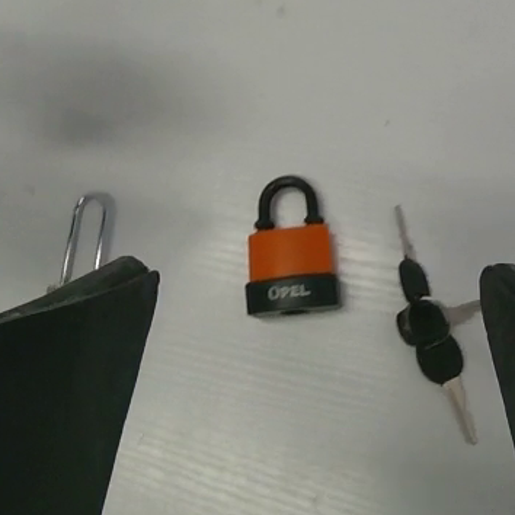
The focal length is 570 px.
**Is the key at (440, 360) right of the gripper or left of it?**
Right.

**What is the remaining forward travel for the fingers to reach the shackle at (291, 181)?**
12.2 centimeters.

**The brass padlock at (106, 224), left of the hand or right of it?**
Left.

**how far forward must the claw go to be level with the key at (440, 360)**
3.6 centimeters.

